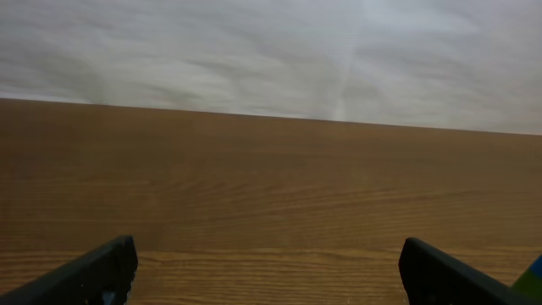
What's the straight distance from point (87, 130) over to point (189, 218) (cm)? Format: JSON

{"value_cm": 30.3}

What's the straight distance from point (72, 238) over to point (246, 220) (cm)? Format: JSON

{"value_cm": 19.3}

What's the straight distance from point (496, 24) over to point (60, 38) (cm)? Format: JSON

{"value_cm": 89.4}

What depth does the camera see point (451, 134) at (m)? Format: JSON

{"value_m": 0.692}

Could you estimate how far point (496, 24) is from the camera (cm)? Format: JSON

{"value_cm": 58.6}

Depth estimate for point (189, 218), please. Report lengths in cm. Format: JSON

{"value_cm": 34.0}

